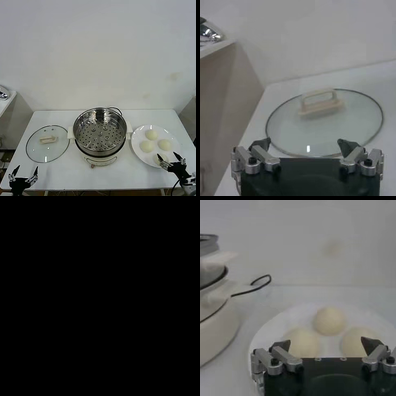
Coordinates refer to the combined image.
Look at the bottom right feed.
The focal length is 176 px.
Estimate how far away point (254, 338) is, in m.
0.393
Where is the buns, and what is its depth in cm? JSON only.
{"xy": [329, 320], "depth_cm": 43.5}
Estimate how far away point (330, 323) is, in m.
0.430
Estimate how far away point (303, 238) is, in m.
0.598
